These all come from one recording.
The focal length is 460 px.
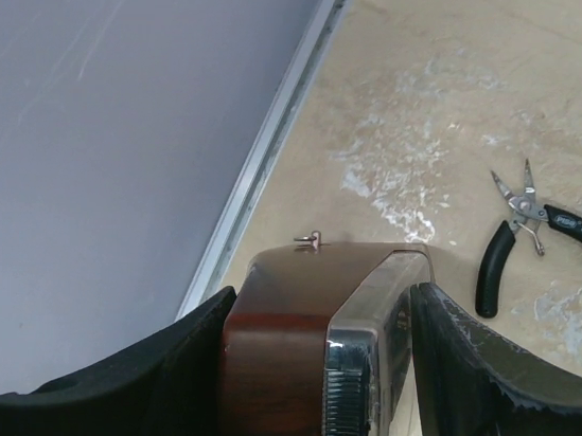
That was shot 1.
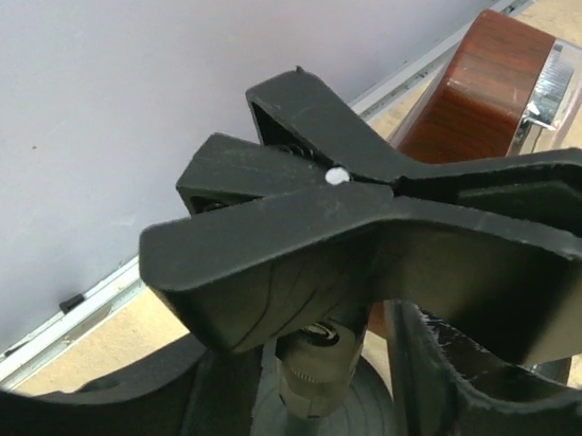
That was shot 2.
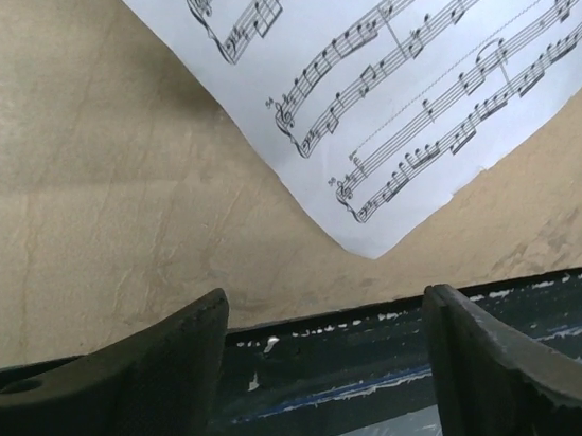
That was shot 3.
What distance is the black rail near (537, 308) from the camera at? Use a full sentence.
The camera sees the black rail near (537, 308) at a depth of 33.4 centimetres.
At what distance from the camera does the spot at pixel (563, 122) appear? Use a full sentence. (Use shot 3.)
The camera is separated from the spot at pixel (563, 122) by 23.6 centimetres.
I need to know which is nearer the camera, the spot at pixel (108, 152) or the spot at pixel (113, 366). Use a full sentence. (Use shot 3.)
The nearer to the camera, of the spot at pixel (108, 152) and the spot at pixel (113, 366), is the spot at pixel (113, 366).
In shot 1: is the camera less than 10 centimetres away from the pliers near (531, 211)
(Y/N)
N.
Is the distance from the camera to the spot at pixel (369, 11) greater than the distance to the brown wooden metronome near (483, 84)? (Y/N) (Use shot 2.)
Y.
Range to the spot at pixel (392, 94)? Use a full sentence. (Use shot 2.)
The distance between the lens and the spot at pixel (392, 94) is 37.8 centimetres.
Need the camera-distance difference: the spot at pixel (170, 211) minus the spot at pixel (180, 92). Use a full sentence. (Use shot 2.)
Along the optical axis, the spot at pixel (170, 211) is offset behind the spot at pixel (180, 92) by 6.7 centimetres.
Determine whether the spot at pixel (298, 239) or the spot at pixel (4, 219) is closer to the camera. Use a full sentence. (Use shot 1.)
Depth-wise, of the spot at pixel (298, 239) and the spot at pixel (4, 219), the nearer is the spot at pixel (4, 219).
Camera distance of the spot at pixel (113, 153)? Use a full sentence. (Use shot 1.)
The spot at pixel (113, 153) has a depth from the camera of 27.7 centimetres.
